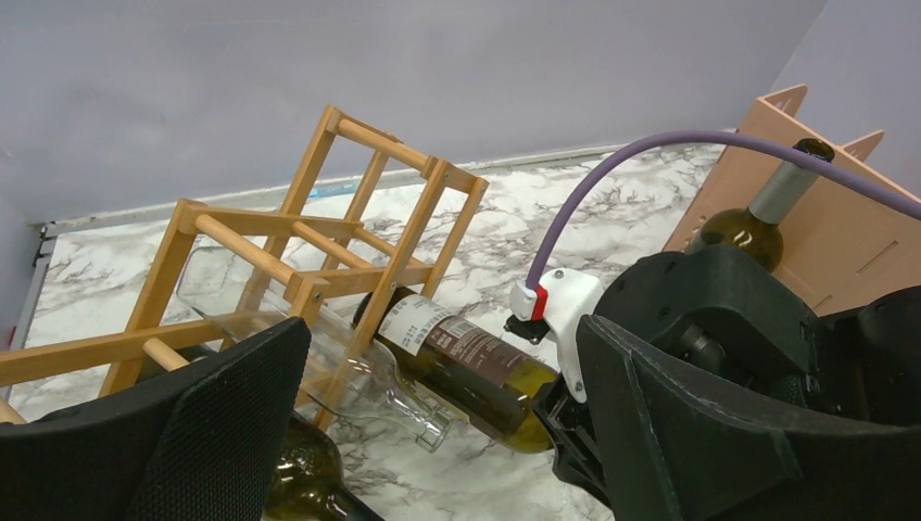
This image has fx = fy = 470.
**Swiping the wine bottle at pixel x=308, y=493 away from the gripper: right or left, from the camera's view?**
Left.

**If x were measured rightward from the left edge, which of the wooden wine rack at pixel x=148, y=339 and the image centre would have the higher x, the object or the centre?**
The centre.

